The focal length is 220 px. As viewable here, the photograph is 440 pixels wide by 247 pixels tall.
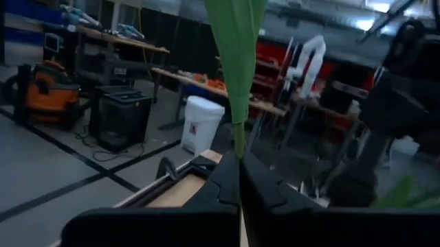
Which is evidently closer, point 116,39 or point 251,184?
point 251,184

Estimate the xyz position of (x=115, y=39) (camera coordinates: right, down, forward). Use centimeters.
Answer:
(-142.1, -116.2, 295.2)

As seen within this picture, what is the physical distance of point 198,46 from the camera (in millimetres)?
4348

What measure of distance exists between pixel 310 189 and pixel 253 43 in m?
0.605

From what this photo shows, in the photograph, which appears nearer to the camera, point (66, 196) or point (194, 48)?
point (66, 196)

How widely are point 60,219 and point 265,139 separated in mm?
2787

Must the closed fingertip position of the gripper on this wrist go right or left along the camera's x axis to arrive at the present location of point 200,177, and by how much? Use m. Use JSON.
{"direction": "left", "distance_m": 0.063}

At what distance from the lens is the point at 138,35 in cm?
379.2

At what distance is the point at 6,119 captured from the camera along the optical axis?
213.7cm

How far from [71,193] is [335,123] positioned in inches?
130.56

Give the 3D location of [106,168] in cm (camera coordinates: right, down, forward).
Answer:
(-97.1, 36.3, 186.3)

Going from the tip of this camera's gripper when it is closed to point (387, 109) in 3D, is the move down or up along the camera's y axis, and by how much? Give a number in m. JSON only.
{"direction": "up", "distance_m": 0.036}

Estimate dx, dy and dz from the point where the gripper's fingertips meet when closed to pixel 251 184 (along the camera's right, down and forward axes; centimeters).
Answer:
(0.1, 0.1, -3.2)

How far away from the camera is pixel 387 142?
484 mm

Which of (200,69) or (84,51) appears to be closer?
(84,51)

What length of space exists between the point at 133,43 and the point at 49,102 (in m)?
1.466

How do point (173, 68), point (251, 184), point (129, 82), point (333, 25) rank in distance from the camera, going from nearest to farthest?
point (251, 184) → point (173, 68) → point (129, 82) → point (333, 25)

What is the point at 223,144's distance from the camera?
3032mm

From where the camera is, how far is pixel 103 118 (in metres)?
2.126

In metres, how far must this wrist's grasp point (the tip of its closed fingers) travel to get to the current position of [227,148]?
2.836

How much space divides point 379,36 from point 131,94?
4.358 m

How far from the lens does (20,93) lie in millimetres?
2139

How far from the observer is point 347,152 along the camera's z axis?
8.882 ft

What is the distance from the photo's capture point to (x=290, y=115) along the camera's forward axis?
2.471 metres

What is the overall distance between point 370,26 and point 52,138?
15.773 feet

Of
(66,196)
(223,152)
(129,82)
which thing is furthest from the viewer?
(129,82)

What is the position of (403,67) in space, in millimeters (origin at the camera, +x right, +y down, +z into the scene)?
(216, -69, 261)
